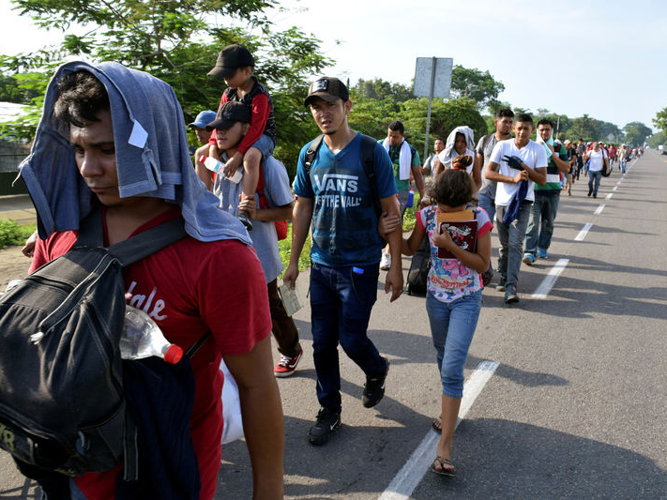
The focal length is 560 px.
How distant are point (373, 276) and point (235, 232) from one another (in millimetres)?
2083

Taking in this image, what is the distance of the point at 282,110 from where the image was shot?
13102 millimetres

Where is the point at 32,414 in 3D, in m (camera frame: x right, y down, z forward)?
(-0.62, 0.34, 1.15)

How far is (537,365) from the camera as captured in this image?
4.78m

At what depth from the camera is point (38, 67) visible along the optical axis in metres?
10.8

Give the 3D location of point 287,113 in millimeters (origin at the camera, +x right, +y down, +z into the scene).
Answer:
(-1093, -3226, 13330)

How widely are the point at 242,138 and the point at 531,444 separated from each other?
281 cm

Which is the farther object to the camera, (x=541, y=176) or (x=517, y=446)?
(x=541, y=176)

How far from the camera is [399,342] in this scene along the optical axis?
5253mm

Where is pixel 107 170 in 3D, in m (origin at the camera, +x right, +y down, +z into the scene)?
(-0.56, -0.20, 1.38)

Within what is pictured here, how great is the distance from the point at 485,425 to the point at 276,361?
1.80 meters

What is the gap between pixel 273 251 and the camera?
3991 millimetres

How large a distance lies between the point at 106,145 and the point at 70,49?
1115 cm

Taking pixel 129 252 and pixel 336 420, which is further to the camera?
pixel 336 420

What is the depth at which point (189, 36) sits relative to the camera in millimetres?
11995

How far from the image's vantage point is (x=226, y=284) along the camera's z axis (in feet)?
4.55

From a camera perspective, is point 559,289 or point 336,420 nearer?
point 336,420

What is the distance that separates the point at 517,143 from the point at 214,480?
20.4ft

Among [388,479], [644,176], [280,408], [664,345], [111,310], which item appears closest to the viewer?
[111,310]

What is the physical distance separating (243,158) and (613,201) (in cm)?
1737

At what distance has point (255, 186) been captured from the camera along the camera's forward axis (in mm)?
3885

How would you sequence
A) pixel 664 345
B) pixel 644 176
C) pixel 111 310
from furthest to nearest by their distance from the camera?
pixel 644 176, pixel 664 345, pixel 111 310

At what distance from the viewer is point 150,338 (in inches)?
50.9
